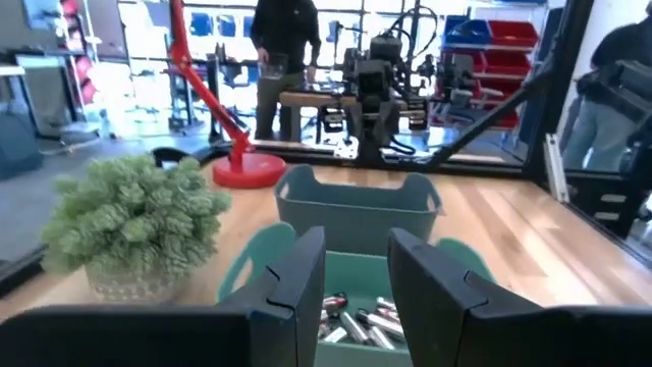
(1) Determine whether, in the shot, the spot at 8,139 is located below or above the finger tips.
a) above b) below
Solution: a) above
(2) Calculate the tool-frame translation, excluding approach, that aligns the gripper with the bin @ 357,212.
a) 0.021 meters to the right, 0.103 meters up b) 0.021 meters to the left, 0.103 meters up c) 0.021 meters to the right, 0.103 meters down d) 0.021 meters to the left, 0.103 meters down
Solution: c) 0.021 meters to the right, 0.103 meters down
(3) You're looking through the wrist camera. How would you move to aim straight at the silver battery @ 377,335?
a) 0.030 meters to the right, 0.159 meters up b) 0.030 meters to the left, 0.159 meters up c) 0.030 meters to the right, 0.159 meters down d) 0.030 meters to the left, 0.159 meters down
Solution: c) 0.030 meters to the right, 0.159 meters down
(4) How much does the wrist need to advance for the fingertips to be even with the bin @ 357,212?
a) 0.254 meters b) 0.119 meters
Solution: a) 0.254 meters
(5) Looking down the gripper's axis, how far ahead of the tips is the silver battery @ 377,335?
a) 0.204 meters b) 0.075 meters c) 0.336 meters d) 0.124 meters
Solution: d) 0.124 meters
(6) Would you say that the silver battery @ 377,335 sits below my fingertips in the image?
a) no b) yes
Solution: b) yes
